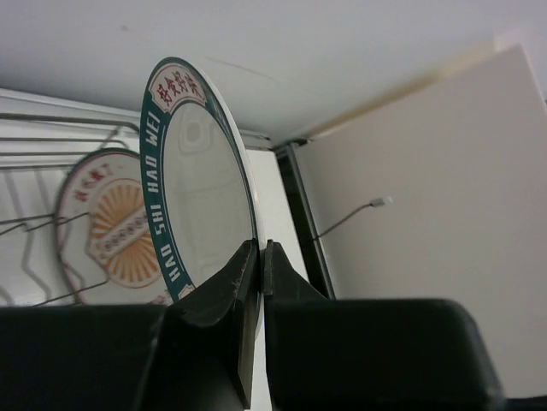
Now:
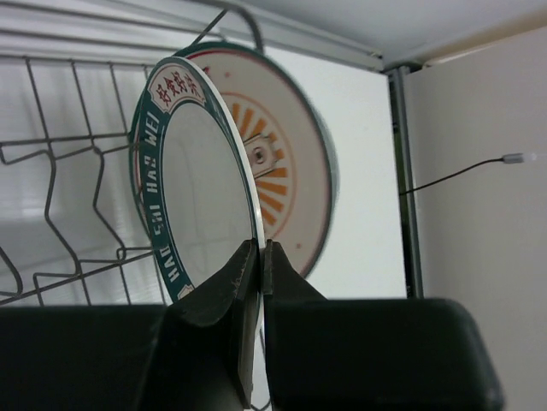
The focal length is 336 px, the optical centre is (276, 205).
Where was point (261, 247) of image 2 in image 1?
on the gripper
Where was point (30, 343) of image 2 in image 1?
on the gripper
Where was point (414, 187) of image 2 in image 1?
[319, 235]
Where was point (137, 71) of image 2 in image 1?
[57, 169]
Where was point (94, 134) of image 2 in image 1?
[22, 218]
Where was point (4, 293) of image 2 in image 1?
out of view
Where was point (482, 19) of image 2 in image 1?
[336, 106]
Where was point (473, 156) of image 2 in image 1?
[356, 205]
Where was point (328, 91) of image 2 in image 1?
hidden
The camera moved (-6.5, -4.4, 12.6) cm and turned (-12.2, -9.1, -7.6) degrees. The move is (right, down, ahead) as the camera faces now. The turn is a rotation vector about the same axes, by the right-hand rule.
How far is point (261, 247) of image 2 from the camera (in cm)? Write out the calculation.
Same point in image 1: it moves with the camera, so can't triangulate
Estimated depth ≈ 13.6 cm
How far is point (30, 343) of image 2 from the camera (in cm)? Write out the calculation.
Same point in image 1: it moves with the camera, so can't triangulate
Estimated depth ≈ 3.1 cm
